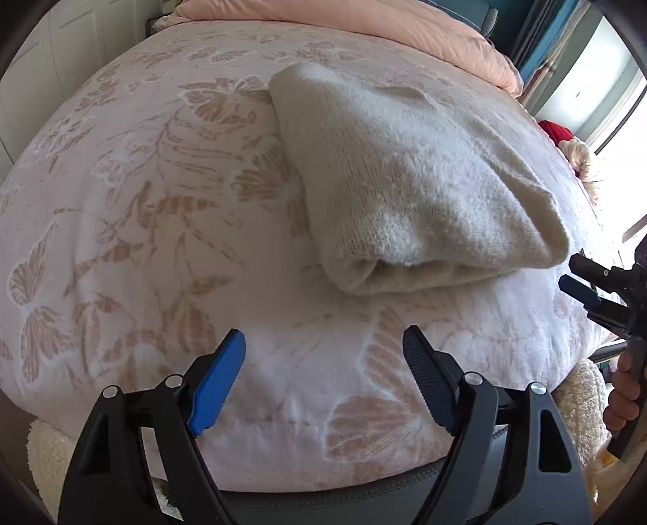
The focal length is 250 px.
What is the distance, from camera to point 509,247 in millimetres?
142

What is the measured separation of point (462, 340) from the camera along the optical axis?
162mm

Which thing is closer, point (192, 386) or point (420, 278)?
point (192, 386)

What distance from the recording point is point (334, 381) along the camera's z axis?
134 mm

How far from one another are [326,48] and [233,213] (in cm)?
50.7

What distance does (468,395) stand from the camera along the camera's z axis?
63 millimetres

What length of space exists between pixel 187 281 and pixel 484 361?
0.741ft

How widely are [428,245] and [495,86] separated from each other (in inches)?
59.85

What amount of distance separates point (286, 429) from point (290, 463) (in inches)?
0.98

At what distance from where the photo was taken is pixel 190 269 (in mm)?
141

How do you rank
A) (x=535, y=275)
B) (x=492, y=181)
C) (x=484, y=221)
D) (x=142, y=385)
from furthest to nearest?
(x=535, y=275) > (x=492, y=181) > (x=484, y=221) > (x=142, y=385)

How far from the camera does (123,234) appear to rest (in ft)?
0.45

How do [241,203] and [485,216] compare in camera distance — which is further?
[241,203]

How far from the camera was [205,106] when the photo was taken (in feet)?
0.72

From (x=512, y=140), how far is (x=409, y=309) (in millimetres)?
606

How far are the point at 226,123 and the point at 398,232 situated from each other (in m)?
0.21

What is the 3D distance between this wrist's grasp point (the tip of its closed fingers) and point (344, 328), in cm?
2.3

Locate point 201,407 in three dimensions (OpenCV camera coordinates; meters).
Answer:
(-0.040, 0.047, 0.064)

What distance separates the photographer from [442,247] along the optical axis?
0.412ft

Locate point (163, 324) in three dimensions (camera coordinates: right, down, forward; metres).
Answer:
(-0.094, 0.036, 0.122)

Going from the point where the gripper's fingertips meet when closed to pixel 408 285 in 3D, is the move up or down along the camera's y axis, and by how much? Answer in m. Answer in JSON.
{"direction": "up", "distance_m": 0.020}

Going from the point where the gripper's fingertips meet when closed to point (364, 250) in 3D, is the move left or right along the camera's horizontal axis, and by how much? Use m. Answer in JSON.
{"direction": "right", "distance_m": 0.019}

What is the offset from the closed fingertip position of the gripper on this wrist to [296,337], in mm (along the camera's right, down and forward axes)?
(-15, 9, 9)

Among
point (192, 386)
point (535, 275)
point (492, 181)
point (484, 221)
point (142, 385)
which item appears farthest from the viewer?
point (535, 275)

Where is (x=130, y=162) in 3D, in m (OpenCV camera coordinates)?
(-0.178, -0.093, 0.164)

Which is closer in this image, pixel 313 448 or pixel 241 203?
pixel 313 448

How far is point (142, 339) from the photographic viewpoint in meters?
0.11
